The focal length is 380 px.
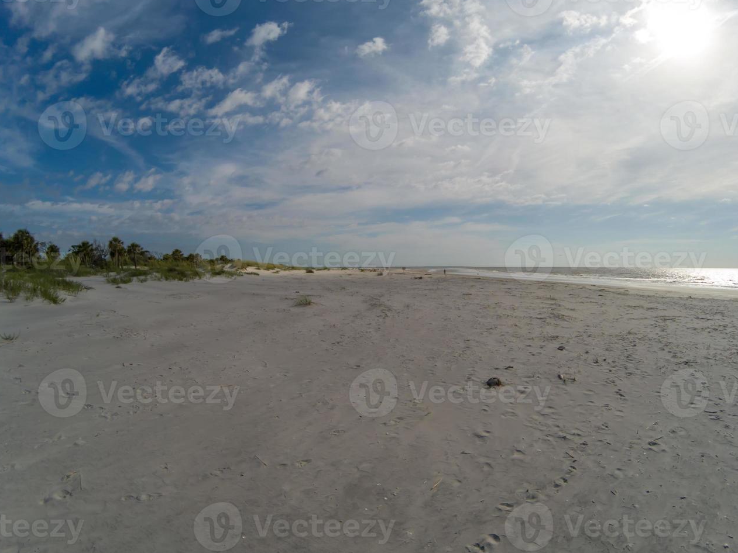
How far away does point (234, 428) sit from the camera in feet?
11.9

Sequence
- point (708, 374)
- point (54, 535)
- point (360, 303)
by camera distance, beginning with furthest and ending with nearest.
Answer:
point (360, 303)
point (708, 374)
point (54, 535)

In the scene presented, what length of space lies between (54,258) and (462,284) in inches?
872

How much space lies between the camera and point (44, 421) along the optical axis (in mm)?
3474

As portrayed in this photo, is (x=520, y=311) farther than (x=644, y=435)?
Yes

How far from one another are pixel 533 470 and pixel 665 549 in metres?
0.89

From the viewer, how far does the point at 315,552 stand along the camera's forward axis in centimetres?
226

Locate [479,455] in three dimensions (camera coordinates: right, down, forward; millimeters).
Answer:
(944, 1539, 3272)

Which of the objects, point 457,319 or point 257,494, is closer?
point 257,494

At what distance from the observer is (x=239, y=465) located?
305 cm

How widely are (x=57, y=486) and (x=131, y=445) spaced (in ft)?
2.02

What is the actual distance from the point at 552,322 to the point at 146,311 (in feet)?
29.4

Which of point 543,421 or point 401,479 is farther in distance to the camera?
point 543,421

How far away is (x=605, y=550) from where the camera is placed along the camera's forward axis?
2.28 meters

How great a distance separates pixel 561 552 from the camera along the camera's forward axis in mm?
2287

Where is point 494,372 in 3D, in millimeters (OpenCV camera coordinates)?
(1716, 1322, 5211)

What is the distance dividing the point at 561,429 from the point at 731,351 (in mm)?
4800

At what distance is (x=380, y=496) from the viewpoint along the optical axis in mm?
2751

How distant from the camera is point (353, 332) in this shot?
7.41 metres

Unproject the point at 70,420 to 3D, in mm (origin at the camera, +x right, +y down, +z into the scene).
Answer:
(-2804, 1355, 3552)

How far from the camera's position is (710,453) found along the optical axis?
10.6ft

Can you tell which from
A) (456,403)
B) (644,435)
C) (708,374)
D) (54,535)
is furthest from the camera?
(708,374)

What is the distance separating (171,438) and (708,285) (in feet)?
101
